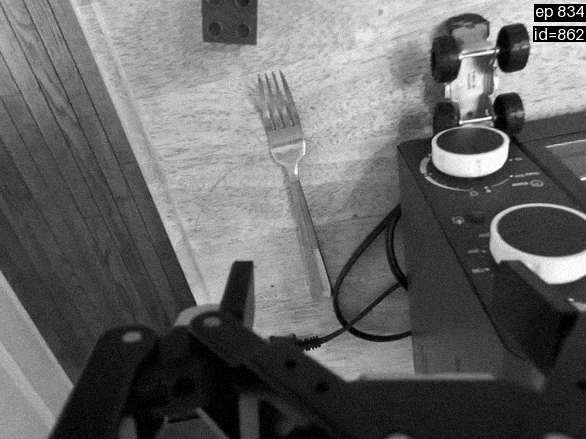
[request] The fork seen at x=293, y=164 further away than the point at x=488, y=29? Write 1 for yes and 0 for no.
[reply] 1
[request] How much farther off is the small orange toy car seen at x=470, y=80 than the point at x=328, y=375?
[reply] The small orange toy car seen at x=470, y=80 is farther by 0.207 meters.
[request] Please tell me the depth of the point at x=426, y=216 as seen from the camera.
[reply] 0.262 meters.
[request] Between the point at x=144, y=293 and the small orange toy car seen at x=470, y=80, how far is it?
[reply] 1.438 meters or so.
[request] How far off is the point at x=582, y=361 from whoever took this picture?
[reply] 0.092 meters.
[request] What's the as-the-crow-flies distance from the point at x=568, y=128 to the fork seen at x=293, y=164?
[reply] The distance is about 0.185 meters.
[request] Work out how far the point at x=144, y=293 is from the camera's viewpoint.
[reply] About 1.542 meters from the camera.
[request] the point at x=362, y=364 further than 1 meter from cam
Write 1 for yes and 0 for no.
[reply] 0
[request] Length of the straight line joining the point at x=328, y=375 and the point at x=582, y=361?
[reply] 0.052 meters
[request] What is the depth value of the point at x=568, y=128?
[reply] Around 0.291 meters.
